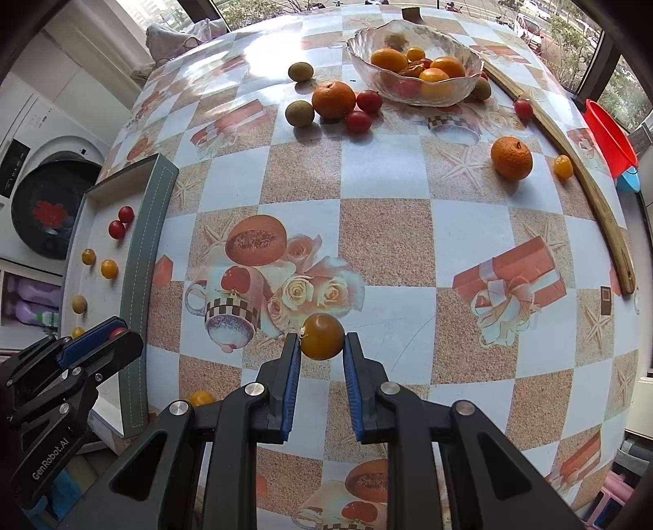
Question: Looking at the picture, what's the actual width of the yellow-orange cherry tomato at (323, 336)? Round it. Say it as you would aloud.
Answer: Two centimetres.

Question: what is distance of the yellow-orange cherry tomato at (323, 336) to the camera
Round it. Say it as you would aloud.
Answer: Eleven centimetres.

